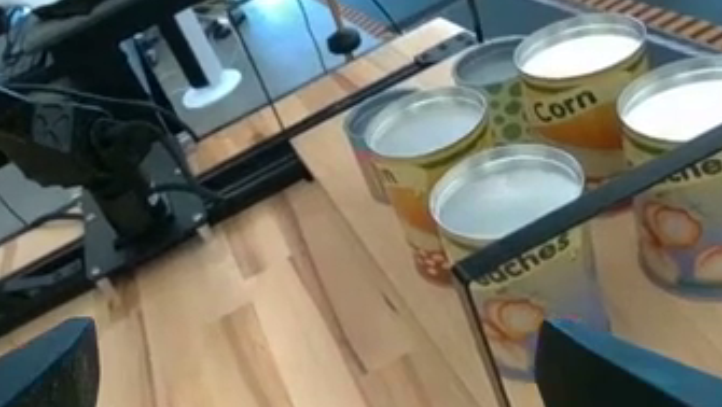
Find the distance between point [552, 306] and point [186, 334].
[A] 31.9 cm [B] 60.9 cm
A
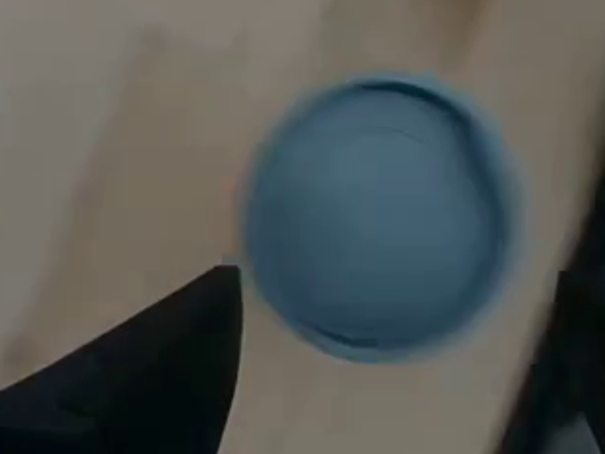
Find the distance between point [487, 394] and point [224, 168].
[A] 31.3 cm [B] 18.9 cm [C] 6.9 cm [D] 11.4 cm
D
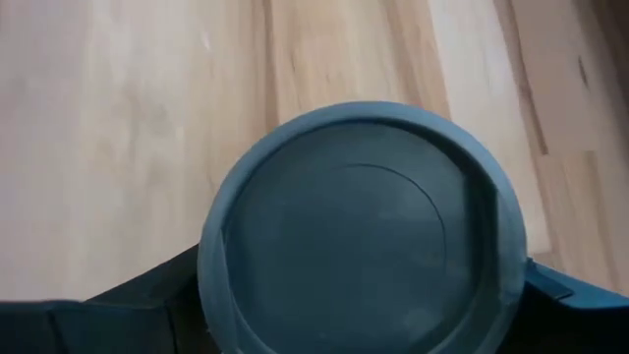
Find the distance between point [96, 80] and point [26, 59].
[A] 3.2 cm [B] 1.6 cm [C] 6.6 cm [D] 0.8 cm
A
